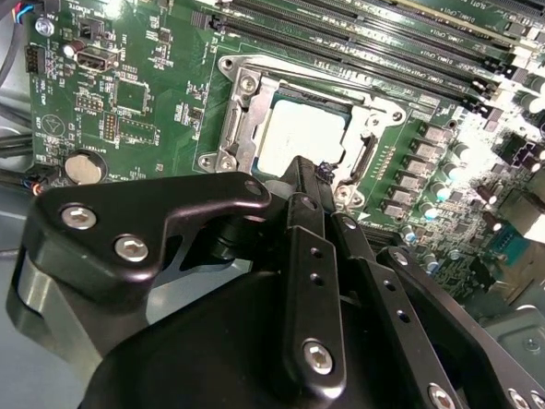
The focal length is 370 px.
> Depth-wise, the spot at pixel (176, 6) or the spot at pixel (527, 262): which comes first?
The spot at pixel (176, 6).
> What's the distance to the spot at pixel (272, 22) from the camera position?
~16.9 cm.
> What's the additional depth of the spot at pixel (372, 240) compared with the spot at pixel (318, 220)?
~12.3 cm.
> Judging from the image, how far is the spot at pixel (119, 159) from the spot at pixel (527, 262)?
~25.8 cm.
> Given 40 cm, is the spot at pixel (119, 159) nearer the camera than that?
Yes.
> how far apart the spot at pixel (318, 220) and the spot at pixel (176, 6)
~12.6 cm.
